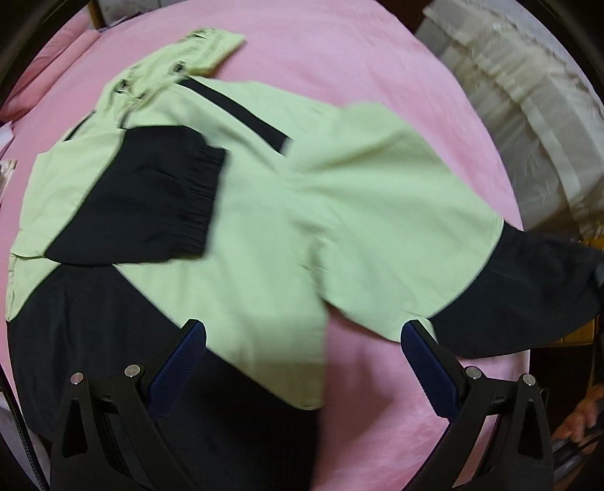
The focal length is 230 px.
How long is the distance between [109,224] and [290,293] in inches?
8.25

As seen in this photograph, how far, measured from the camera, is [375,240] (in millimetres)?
202

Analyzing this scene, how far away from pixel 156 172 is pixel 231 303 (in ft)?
0.53

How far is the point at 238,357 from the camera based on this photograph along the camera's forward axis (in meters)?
0.17

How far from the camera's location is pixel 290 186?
0.676 feet

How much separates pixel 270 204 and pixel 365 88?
240 millimetres

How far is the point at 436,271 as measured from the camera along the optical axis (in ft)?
0.66

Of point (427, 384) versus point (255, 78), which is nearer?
point (427, 384)

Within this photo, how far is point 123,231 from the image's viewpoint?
0.620 feet

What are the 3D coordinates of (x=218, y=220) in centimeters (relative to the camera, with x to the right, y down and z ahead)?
(-7.6, -3.4, 20.4)

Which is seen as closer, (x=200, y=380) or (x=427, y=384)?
(x=427, y=384)

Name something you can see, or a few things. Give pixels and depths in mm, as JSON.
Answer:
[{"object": "pink bed", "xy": [359, 68], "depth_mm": 279}]

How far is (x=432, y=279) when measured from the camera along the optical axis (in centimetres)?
20.0

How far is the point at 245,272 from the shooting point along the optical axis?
0.19m

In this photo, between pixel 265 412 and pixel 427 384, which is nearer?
pixel 427 384

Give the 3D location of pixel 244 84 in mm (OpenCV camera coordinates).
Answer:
(-70, -217, 225)

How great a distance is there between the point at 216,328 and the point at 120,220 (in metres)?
0.16

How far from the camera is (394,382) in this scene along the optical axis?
7.04 inches
